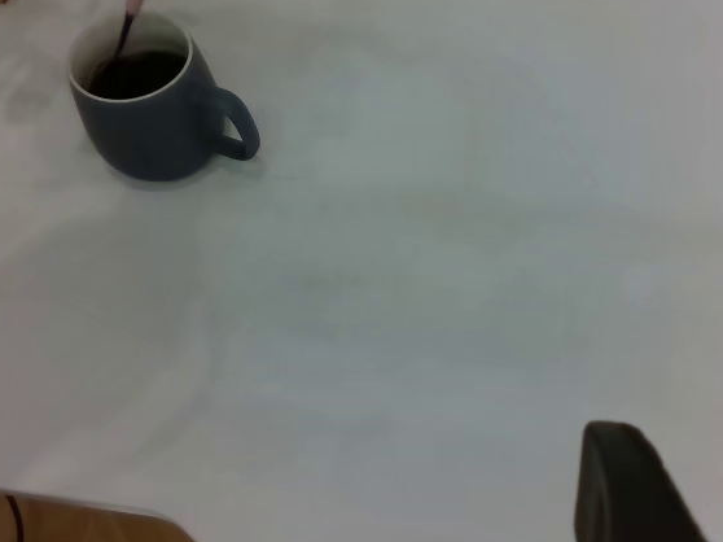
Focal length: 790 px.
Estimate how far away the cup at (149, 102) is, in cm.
56.5
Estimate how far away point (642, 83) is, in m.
0.638
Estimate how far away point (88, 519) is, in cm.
46.5
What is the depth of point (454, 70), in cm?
64.4
